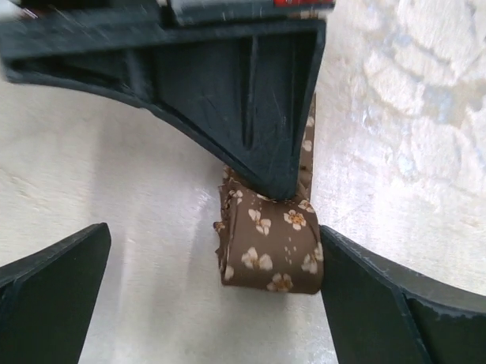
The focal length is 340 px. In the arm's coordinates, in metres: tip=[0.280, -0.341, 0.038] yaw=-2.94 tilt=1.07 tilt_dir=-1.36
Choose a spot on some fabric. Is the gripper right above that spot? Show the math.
Fabric: pixel (269, 251)
Going straight down, the gripper lands at: (212, 236)
Gap right in the image ≈ 0.024 m
Gap up in the image ≈ -0.009 m
Image right, in the arm's axes = (cos(yaw), sin(yaw)) = (cos(-2.94), sin(-2.94)) = (-0.980, -0.200)
Image up, in the arm's axes = (-sin(yaw), cos(yaw)) = (0.200, -0.980)
Move = gap right * image right + gap up * image up = 0.024 * (-0.980, -0.200) + (-0.009) * (0.200, -0.980) = (-0.025, 0.004) m
Goal = tip + move = (0.280, -0.341) + (-0.025, 0.004) = (0.255, -0.337) m
Distance to move = sqrt((-0.025)^2 + 0.004^2) = 0.025 m
Lined up (within 0.02 m)? 0.025 >= 0.02, so no
